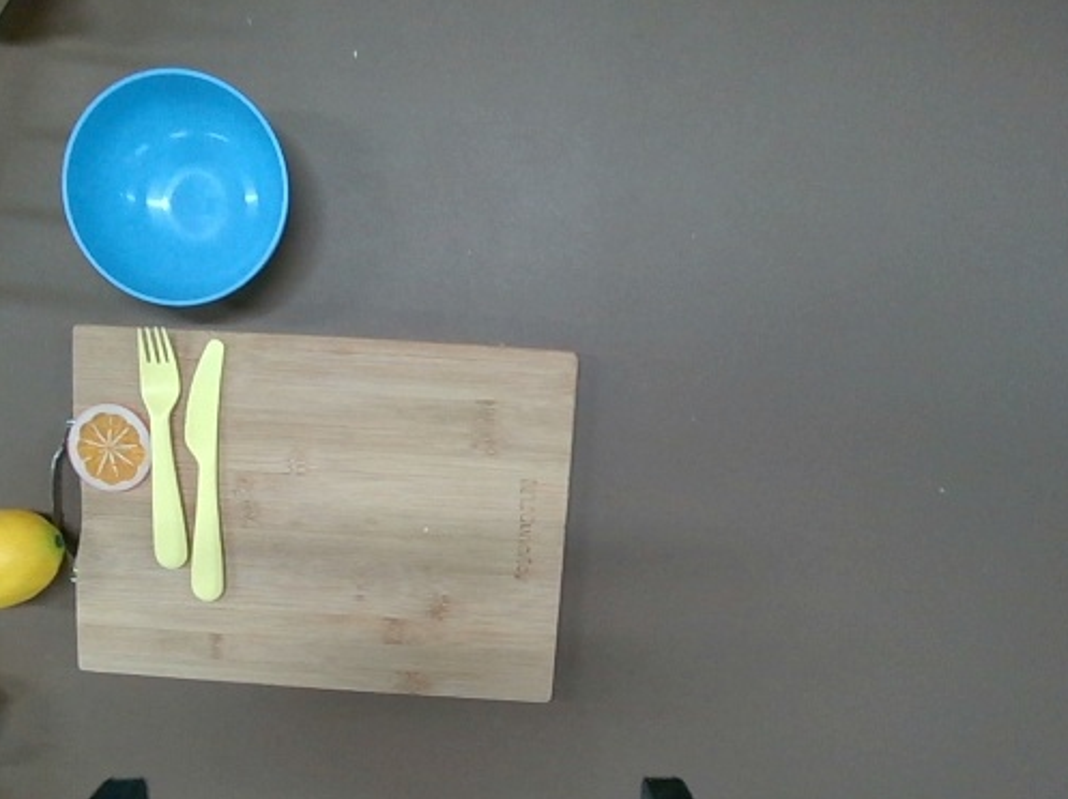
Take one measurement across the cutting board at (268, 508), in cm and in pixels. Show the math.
True span ≈ 32.2 cm
Edges: (82, 496), (564, 528)
Span in pixels = √((564 - 82)² + (528 - 496)²) = 483 px
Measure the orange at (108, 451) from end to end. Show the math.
True span ≈ 5.7 cm
Edges: (108, 404), (108, 490)
Span in pixels = 490 - 404 = 86 px
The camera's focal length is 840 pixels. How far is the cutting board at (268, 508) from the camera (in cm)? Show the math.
Depth = focal length · true span / span in pixels = 840 · 32.2 / 483 = 56.0 cm
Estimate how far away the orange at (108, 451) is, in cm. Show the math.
Depth = focal length · true span / span in pixels = 840 · 5.7 / 86 = 55.7 cm
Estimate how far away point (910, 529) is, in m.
0.555
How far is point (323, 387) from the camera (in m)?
0.540
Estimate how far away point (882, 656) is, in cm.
56.8
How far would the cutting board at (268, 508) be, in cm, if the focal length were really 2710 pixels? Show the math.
Depth = focal length · true span / span in pixels = 2710 · 32.2 / 483 = 180.7 cm
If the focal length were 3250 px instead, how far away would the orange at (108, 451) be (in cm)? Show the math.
Depth = focal length · true span / span in pixels = 3250 · 5.7 / 86 = 215.4 cm
